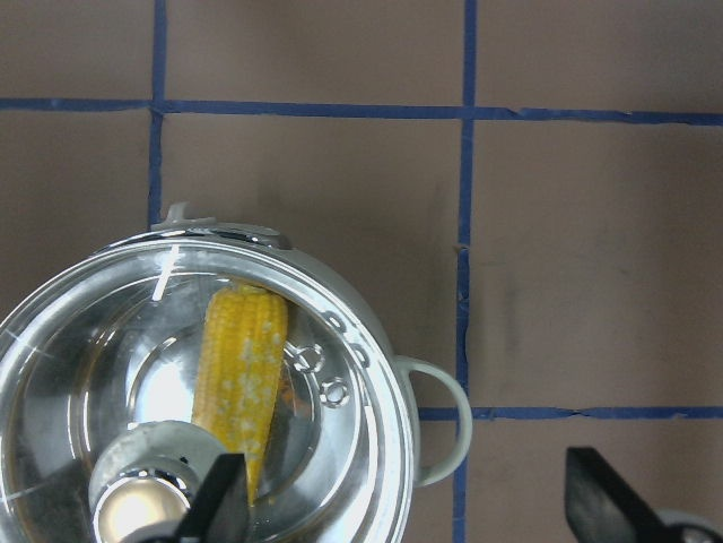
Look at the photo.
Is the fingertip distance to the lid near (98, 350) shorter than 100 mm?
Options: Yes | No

No

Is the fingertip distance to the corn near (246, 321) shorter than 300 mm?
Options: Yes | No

Yes

